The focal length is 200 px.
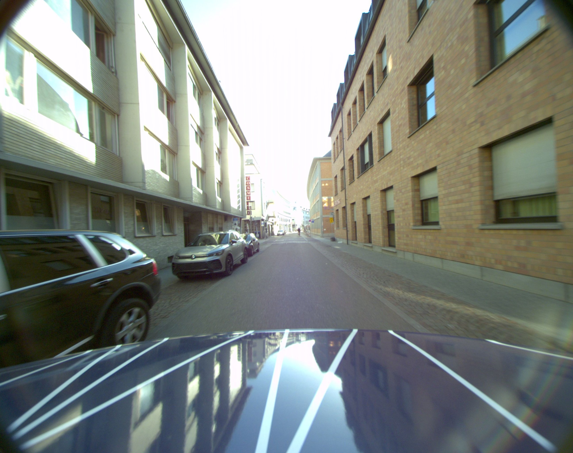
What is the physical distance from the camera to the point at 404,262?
350 inches

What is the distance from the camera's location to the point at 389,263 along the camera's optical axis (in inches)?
368

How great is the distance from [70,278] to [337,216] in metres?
22.5

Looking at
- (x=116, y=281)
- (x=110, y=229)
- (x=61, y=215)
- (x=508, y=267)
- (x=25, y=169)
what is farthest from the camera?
(x=110, y=229)

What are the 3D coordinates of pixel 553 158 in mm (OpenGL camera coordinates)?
(5210, 1384, -3946)

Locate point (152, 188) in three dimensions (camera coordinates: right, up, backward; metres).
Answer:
(-5.47, 1.65, -8.16)

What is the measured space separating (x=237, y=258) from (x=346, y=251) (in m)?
9.12

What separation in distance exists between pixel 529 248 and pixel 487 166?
7.39 feet

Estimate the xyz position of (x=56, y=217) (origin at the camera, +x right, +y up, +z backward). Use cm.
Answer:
(-575, 28, -501)

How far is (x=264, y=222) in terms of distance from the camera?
35138 millimetres

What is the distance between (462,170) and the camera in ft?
18.8

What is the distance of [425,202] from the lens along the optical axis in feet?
25.7

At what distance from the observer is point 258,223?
38111 millimetres

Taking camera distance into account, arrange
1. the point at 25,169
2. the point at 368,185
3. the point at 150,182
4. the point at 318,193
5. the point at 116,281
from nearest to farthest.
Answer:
1. the point at 116,281
2. the point at 25,169
3. the point at 150,182
4. the point at 368,185
5. the point at 318,193

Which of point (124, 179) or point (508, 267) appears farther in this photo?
point (124, 179)

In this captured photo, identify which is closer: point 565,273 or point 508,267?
point 565,273

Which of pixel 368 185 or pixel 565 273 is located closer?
pixel 565 273

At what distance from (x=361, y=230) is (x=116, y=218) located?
13458 millimetres

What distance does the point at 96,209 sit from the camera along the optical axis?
23.2 ft

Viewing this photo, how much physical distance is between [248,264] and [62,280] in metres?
7.94

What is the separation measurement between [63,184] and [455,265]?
35.4ft

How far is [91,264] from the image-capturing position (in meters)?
2.53

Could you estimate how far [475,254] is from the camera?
537 centimetres
